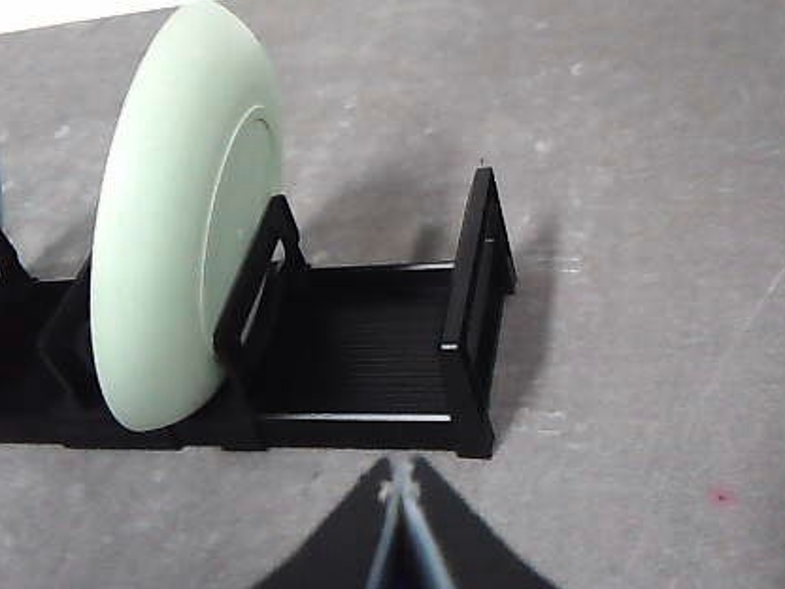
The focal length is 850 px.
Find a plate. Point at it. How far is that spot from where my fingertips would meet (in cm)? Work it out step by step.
Where the fingertips would meet: pixel (408, 518), depth ≈ 12.3 cm
Plate: pixel (191, 176), depth ≈ 32.5 cm
Forward = object depth - fingertip depth = 32.5 - 12.3 = 20.2 cm
Right of the fingertips ≈ -8.1 cm
Down from the fingertips ≈ -8.2 cm
Total distance = √(forward² + right² + down²) = √(20.2² + (-8.1)² + (-8.2)²) = 23.3 cm
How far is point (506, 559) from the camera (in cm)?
9.6
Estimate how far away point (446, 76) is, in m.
0.632
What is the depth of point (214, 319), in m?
0.379
